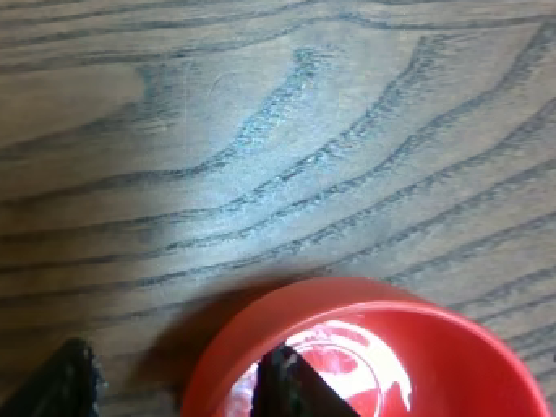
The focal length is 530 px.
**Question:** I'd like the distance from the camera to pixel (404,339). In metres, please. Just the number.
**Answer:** 0.116

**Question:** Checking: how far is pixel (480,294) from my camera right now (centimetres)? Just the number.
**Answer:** 13.2

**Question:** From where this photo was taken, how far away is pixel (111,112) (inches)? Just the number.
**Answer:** 4.3

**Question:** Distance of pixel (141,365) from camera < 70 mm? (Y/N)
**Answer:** N.

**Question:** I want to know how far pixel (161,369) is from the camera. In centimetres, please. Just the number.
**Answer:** 11.3

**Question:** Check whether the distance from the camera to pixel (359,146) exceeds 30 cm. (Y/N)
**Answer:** N.

